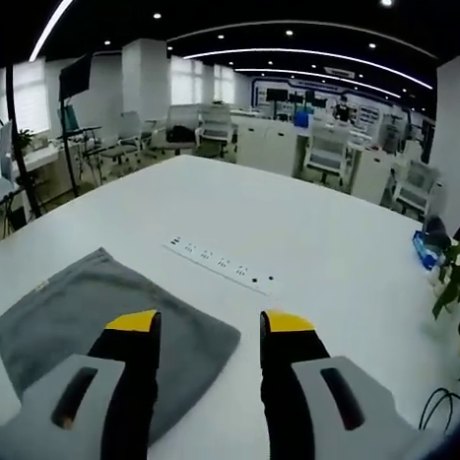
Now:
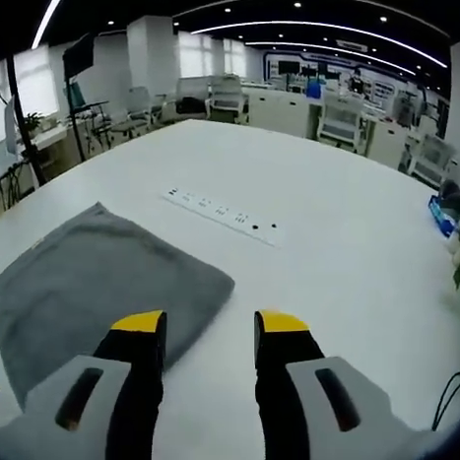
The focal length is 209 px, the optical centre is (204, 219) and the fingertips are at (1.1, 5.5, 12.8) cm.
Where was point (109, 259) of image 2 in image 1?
[121, 311]
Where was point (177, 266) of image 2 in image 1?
[188, 320]
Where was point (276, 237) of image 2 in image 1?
[273, 289]
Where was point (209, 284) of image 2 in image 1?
[218, 337]
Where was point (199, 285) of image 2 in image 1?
[209, 339]
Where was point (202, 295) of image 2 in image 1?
[212, 347]
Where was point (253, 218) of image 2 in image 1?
[252, 271]
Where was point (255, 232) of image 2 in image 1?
[255, 285]
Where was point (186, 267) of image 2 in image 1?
[197, 322]
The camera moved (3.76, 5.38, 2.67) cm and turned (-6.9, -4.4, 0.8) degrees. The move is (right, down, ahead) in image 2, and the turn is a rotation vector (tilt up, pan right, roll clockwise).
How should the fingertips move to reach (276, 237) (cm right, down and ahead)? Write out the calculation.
Match in image 1: (273, 289)
Lens distortion: too large to triangulate
Depth ≈ 32.5 cm
Right of the camera ≈ 11.7 cm
Down from the camera ≈ 3.0 cm
From the fingertips = (right, down, depth) − fingertips = (11.7, 3.0, 32.5) − (1.1, 5.5, 12.8) = (10.6, -2.5, 19.7) cm
If I closed now, would that point be between the fingertips? no
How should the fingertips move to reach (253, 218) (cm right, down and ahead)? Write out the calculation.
Match in image 1: (252, 271)
Lens distortion: too large to triangulate
Depth ≈ 36.7 cm
Right of the camera ≈ 8.9 cm
Down from the camera ≈ -0.2 cm
From the fingertips = (right, down, depth) − fingertips = (8.9, -0.2, 36.7) − (1.1, 5.5, 12.8) = (7.8, -5.7, 23.9) cm
If I closed now, would that point be between the fingertips? no
